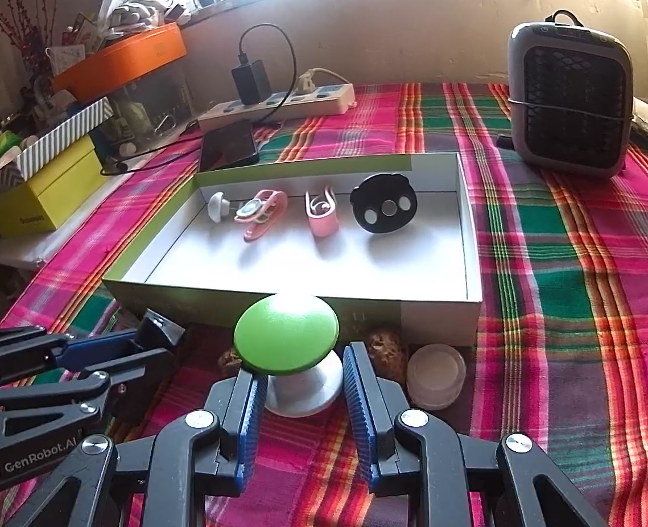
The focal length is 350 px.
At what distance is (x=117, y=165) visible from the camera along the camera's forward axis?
51.5cm

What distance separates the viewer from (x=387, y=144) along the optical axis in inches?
13.78

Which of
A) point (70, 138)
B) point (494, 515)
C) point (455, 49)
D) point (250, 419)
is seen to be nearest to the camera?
point (494, 515)

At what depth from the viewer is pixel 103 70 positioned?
44.7cm

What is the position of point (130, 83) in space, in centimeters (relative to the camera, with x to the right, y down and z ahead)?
(-33.8, -32.1, 49.3)

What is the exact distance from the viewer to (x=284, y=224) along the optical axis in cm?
27.7

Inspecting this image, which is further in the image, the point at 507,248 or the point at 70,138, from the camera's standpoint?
the point at 70,138

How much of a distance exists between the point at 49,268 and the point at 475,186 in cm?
46.6

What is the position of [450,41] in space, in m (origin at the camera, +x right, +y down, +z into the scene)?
(0.218, -0.368, 0.473)

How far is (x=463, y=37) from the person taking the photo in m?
0.460

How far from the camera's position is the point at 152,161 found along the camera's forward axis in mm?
493

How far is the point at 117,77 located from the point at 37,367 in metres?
0.531

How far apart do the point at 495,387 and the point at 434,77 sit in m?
0.547

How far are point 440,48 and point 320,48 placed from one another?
8.36 inches

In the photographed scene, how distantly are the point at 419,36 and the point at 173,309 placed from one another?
0.558m

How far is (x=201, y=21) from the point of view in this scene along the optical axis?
0.551 meters

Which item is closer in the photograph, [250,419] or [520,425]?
[250,419]

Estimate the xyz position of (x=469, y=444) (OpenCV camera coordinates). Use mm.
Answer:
(35, 43, 70)

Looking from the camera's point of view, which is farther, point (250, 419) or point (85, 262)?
point (85, 262)

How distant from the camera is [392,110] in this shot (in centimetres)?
43.6

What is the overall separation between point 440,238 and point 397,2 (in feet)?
1.552

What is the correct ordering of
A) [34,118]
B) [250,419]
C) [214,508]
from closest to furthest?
[250,419] → [214,508] → [34,118]

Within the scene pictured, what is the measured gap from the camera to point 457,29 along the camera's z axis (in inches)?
17.92
